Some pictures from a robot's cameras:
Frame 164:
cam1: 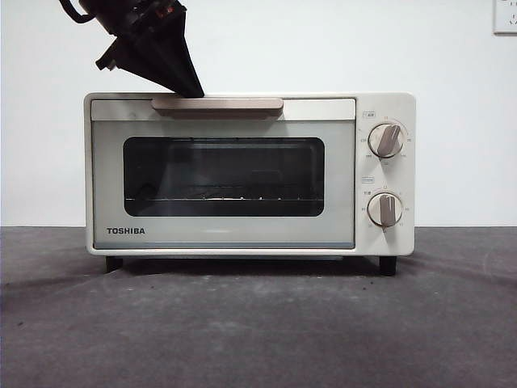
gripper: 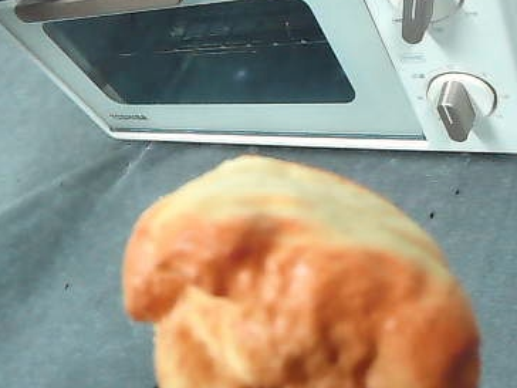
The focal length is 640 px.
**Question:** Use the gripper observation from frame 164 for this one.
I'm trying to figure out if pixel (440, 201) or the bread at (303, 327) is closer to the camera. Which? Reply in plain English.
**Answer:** The bread at (303, 327) is closer.

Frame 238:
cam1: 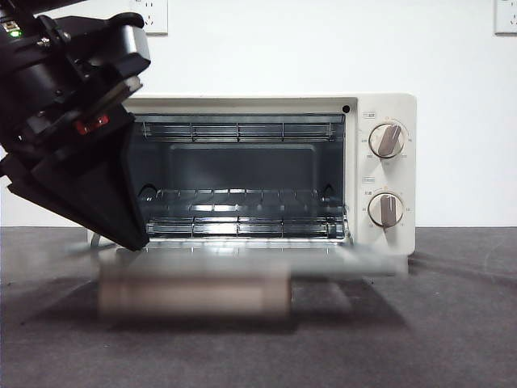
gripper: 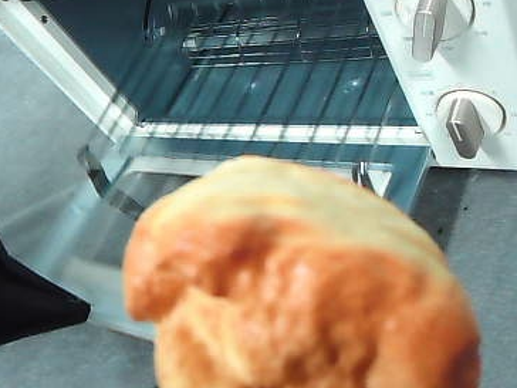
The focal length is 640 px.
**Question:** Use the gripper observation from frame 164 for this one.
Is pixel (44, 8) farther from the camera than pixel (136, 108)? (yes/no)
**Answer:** no

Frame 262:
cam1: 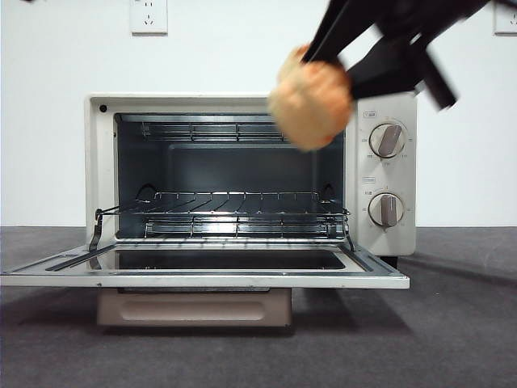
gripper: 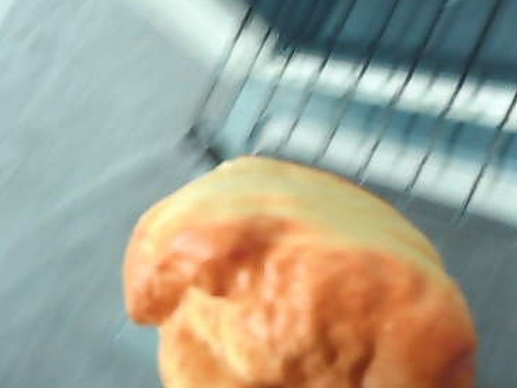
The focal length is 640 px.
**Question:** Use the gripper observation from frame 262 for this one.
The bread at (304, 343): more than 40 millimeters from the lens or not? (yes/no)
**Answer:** yes

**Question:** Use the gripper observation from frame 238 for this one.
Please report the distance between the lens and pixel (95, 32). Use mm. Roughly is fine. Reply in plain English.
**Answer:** Around 518 millimeters.

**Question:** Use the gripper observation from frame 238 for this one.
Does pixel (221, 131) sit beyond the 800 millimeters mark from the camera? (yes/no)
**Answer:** no

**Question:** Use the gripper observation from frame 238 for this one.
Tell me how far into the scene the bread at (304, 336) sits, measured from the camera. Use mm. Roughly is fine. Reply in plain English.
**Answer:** Around 76 millimeters.

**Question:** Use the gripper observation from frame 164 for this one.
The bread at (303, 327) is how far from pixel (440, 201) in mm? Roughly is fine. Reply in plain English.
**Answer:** My estimate is 347 millimeters.

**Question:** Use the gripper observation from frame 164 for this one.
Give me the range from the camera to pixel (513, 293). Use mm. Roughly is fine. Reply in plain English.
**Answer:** It's roughly 350 millimeters from the lens.

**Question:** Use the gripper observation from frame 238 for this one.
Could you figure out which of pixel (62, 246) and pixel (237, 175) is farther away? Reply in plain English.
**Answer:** Pixel (62, 246) lies farther out.

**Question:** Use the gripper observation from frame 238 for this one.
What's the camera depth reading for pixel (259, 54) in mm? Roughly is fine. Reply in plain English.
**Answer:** That's 563 millimeters.

